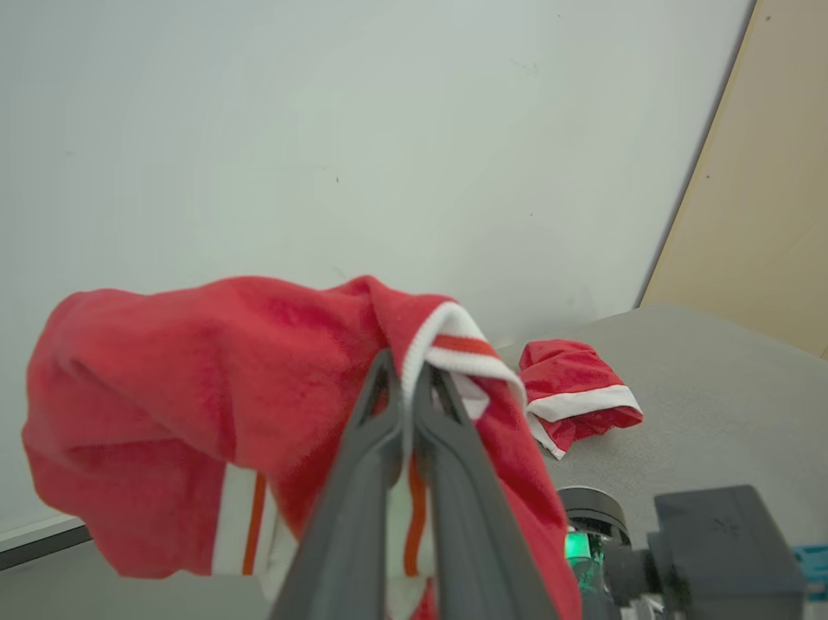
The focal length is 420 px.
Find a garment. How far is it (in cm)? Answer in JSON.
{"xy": [583, 402], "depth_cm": 51.8}
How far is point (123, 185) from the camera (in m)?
0.521
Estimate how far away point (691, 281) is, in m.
1.508
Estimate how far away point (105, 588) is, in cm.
62.4
